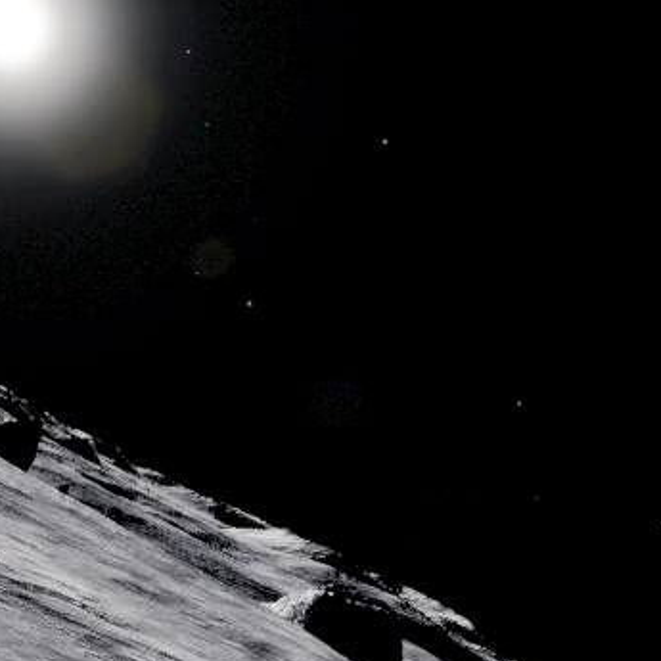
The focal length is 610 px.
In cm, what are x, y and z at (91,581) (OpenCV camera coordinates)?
(-1103, 1145, 2696)

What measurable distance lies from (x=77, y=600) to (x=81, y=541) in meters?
17.0

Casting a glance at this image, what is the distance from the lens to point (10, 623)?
1498 cm

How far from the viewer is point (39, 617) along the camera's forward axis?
55.5 ft

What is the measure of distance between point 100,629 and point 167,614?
11.0 metres

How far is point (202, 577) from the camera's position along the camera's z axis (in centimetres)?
5211

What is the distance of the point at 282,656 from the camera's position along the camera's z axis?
118 feet

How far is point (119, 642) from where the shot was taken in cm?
1920

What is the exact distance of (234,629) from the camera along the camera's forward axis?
3625 centimetres

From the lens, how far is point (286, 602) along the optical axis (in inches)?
2568

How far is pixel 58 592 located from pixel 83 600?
52.7 inches

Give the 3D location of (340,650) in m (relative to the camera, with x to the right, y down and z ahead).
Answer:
(0.42, 29.96, 58.13)

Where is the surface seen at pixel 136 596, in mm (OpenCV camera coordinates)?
(-9759, 13227, 29633)

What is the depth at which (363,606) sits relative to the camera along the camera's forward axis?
214 ft

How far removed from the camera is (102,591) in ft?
86.0
